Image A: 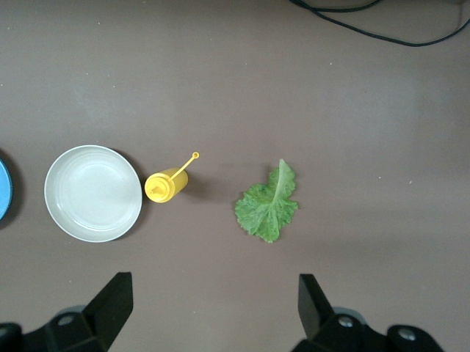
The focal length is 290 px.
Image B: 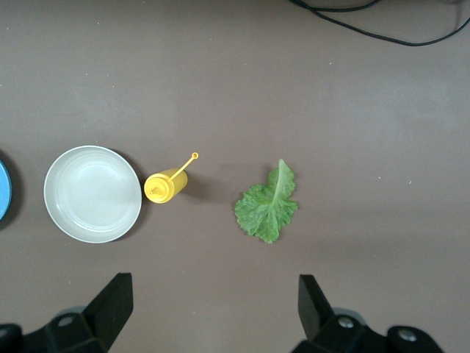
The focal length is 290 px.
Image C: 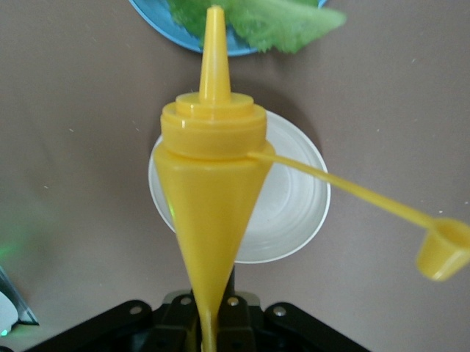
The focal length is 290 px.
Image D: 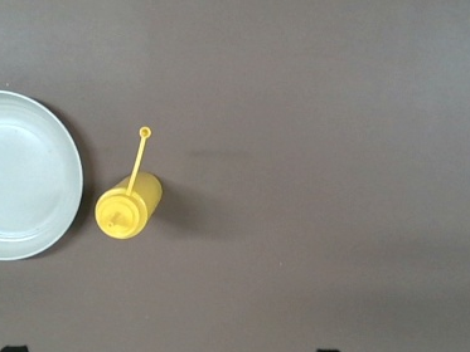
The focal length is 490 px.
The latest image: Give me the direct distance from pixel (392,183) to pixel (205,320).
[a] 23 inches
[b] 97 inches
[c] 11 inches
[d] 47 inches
c

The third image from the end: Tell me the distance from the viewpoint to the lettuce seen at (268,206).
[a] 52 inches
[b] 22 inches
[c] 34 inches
b

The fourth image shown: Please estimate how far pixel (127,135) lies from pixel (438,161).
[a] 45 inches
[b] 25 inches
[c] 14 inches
c

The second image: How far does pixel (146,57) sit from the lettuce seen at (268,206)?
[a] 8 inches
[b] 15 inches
b

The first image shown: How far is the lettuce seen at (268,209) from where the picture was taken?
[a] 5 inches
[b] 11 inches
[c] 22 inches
c

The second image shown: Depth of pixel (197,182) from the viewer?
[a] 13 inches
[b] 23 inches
b

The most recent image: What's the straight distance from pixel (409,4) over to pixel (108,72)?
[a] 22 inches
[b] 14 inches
b

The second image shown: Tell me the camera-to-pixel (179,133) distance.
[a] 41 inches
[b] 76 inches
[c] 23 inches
c

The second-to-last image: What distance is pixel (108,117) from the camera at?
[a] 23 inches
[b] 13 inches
b

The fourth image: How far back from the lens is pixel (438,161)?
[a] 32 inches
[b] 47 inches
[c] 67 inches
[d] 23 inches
d

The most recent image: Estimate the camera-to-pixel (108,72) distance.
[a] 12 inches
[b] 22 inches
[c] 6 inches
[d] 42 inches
b

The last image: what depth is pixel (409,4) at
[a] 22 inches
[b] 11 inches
a

